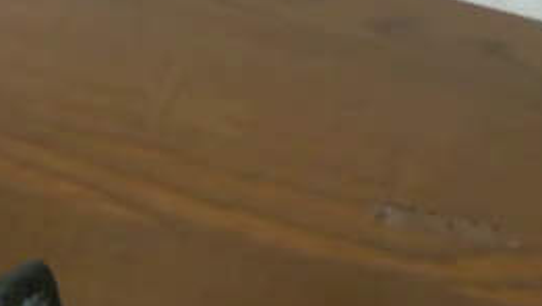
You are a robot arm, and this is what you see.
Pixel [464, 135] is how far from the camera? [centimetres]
41.3 centimetres.
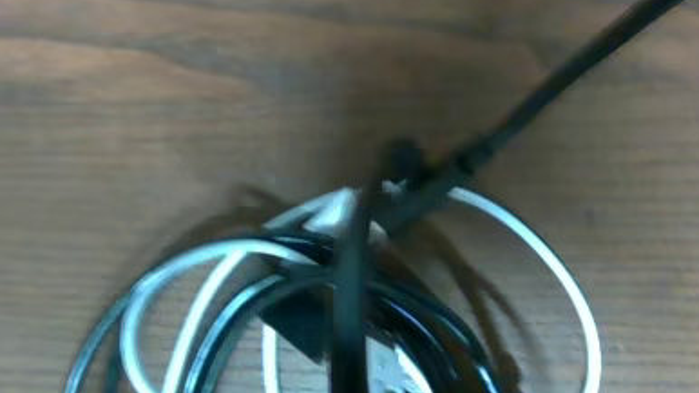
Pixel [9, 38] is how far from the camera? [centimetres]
17.6 centimetres.
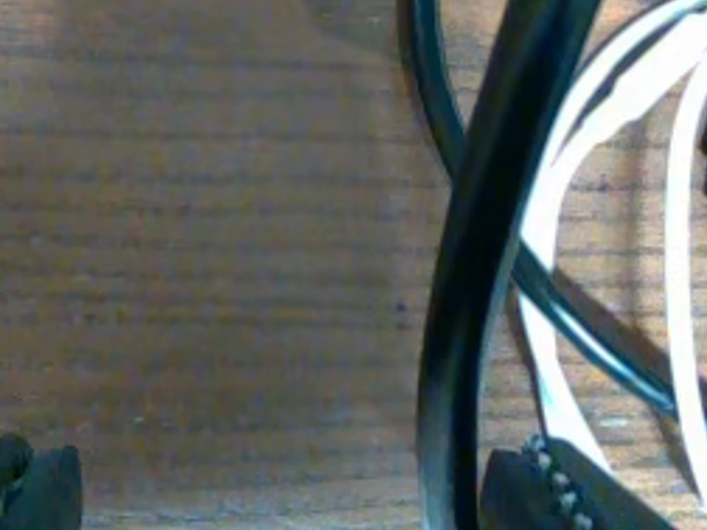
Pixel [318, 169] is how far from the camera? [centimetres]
13.0 centimetres.
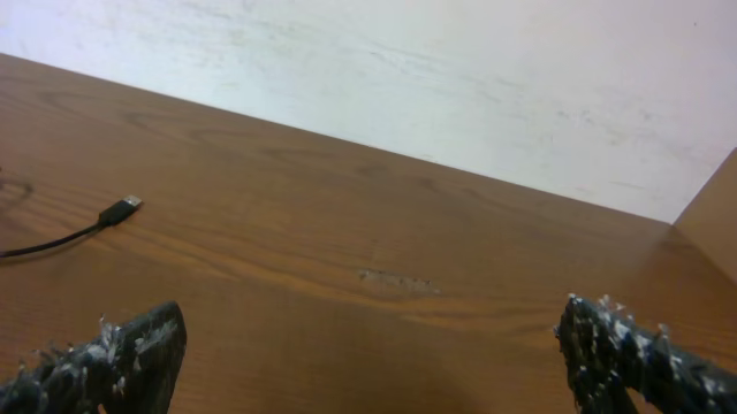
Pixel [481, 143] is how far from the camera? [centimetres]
57.9 centimetres.
